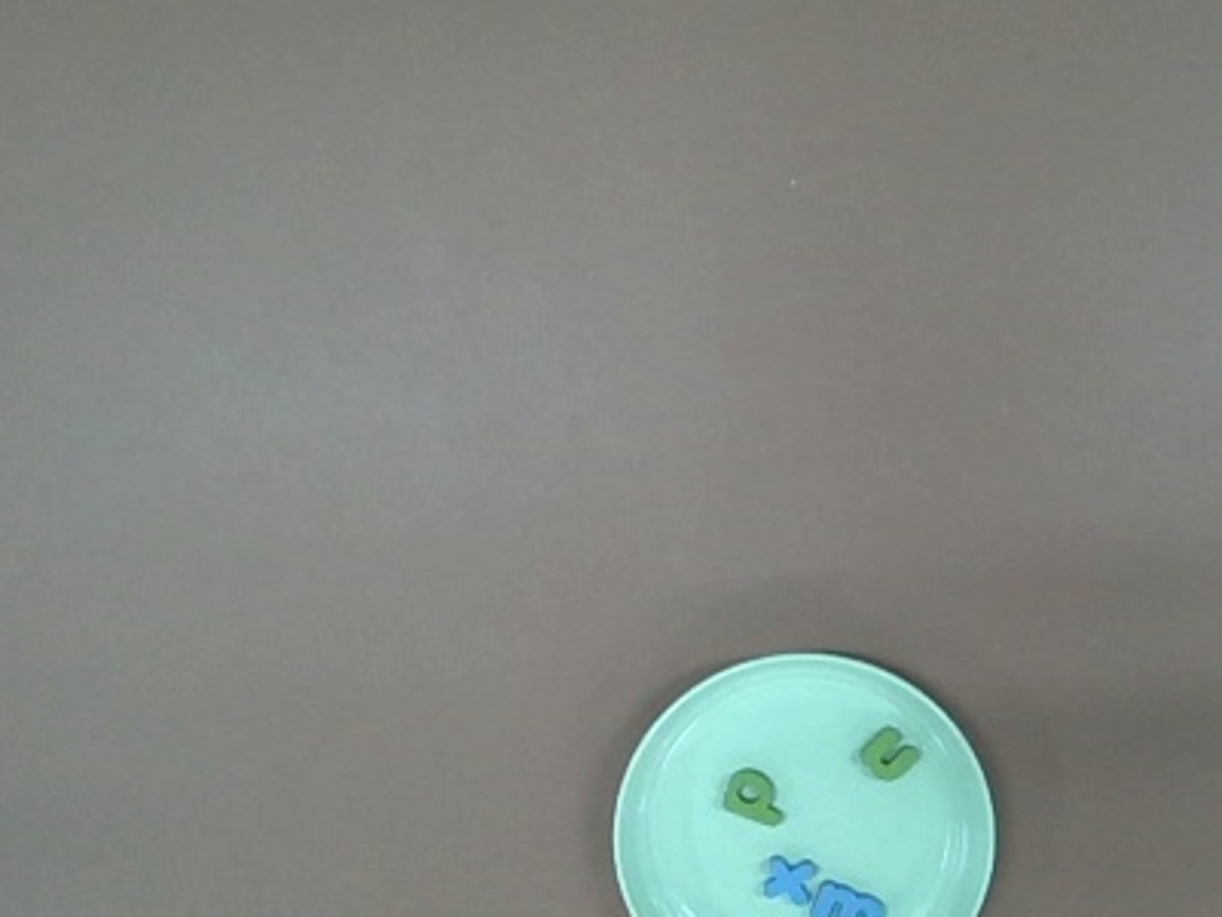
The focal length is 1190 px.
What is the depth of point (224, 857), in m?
0.649
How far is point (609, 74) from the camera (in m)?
0.602
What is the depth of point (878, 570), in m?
0.630
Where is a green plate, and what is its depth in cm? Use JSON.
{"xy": [808, 805], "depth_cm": 64.0}
